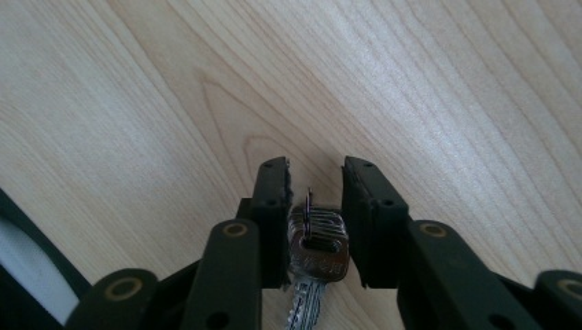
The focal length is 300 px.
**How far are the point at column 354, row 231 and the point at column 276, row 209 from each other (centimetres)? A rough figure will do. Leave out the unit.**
3

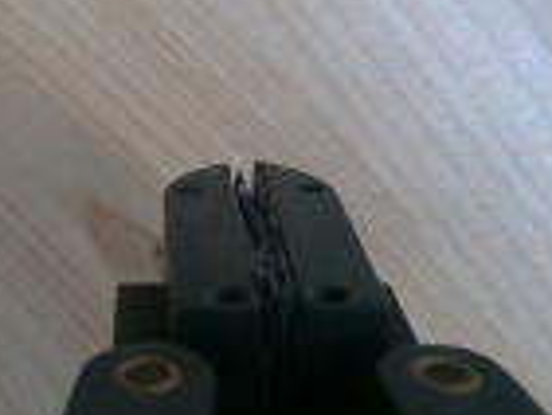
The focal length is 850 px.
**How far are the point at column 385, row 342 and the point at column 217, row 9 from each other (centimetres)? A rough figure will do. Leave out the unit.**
11

